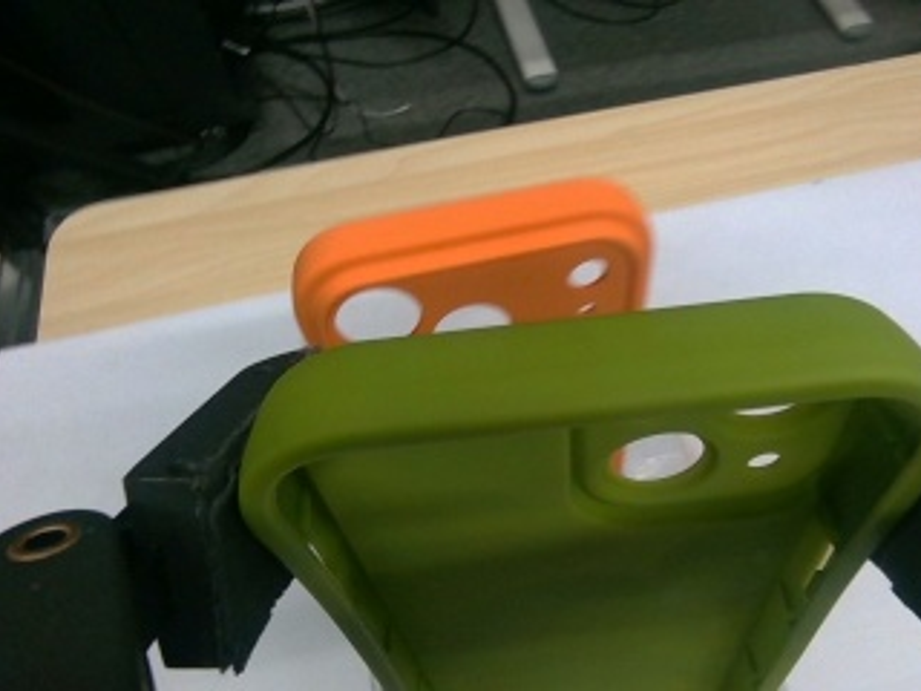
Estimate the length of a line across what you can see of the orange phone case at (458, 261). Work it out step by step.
True span ≈ 7.0 cm
Edges: (294, 280), (651, 239)
Span in the image = √((651 - 294)² + (280 - 239)²) = 359 px
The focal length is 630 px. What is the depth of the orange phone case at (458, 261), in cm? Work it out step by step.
Distance from the camera = focal length · true span / span in the image = 630 · 7.0 / 359 = 12.3 cm
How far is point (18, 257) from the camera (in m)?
1.108
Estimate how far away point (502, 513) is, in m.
0.080
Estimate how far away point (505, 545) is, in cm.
8.4
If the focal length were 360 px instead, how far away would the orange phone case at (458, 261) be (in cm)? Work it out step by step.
Distance from the camera = focal length · true span / span in the image = 360 · 7.0 / 359 = 7.0 cm
